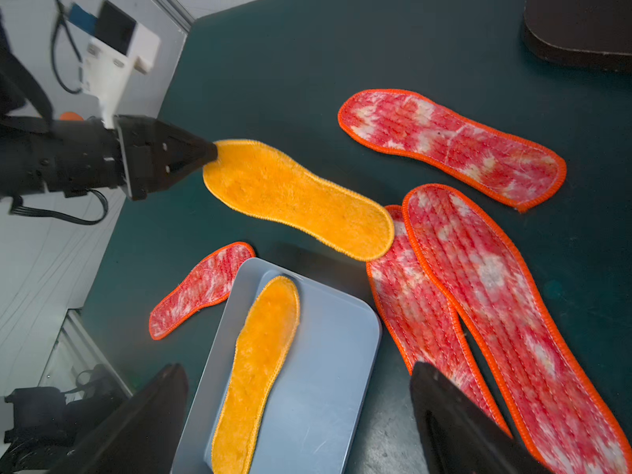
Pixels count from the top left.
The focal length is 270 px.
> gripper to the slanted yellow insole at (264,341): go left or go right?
From what I can see, left.
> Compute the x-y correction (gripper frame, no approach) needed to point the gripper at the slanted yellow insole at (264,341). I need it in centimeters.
Shift 3.5 centimeters left and 16.9 centimeters down.
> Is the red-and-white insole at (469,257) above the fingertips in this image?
Yes.
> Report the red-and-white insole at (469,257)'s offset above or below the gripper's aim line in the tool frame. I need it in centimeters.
The gripper should go 4.2 centimeters down.
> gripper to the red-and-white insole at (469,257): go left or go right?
From what I can see, right.
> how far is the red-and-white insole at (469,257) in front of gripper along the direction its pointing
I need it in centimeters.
Approximately 14.8 centimeters.
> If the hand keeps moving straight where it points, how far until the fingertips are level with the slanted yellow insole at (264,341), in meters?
Something like 0.171 meters.
